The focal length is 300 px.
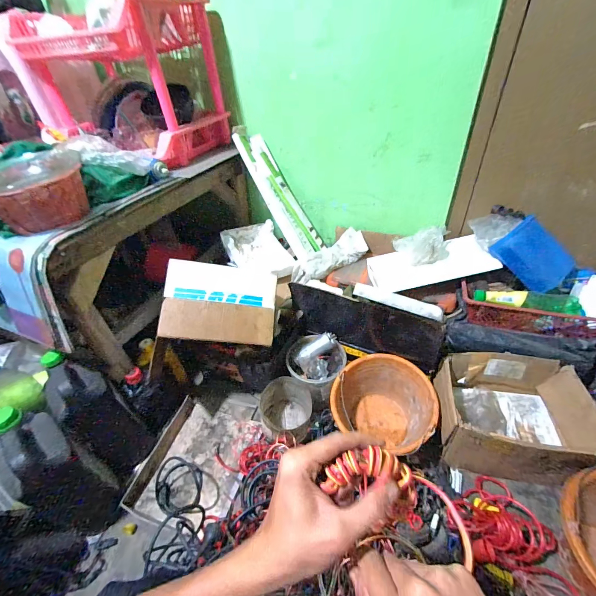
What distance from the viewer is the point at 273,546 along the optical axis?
0.232 metres

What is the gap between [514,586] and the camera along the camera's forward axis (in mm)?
568

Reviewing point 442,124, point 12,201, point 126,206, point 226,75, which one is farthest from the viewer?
point 226,75

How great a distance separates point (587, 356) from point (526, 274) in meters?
0.238

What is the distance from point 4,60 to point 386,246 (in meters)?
1.209

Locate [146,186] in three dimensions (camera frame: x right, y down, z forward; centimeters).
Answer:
(-37.6, -27.6, 75.7)

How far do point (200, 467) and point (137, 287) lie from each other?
0.518 meters

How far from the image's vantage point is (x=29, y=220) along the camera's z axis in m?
0.587

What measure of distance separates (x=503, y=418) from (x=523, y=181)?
0.640m

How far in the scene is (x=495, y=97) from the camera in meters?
0.727

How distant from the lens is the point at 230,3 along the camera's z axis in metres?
0.806

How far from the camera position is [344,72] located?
832 mm

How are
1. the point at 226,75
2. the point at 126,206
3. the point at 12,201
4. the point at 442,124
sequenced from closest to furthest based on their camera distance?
the point at 12,201, the point at 126,206, the point at 442,124, the point at 226,75

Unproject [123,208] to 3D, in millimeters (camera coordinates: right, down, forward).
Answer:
(-411, -210, 719)

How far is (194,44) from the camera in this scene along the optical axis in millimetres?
874

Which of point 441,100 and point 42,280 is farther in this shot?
point 441,100

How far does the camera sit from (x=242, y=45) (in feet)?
2.849

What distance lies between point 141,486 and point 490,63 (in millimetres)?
1347

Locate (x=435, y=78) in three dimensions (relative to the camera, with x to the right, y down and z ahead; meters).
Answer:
(0.346, -0.551, 0.751)

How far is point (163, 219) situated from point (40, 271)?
0.356 m

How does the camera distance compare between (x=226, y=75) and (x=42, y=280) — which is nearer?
(x=42, y=280)

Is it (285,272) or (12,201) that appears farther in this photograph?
(285,272)

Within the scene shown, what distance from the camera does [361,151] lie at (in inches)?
36.56
